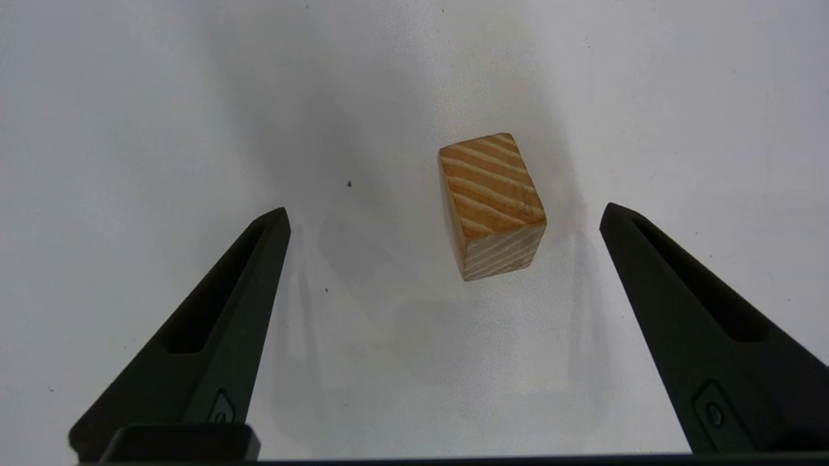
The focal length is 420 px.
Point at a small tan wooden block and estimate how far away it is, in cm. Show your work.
Position in the image: (499, 219)
Edges: (451, 213), (538, 196)
Apparent size = √((538 - 451)² + (213 - 196)²) = 89 px
Physical size ≈ 2.6 cm
Depth = focal length × physical size / apparent size = 420 × 2.6 / 89 = 12.3 cm
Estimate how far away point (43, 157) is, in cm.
12.3
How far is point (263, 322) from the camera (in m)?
0.101
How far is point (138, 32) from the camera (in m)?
0.117
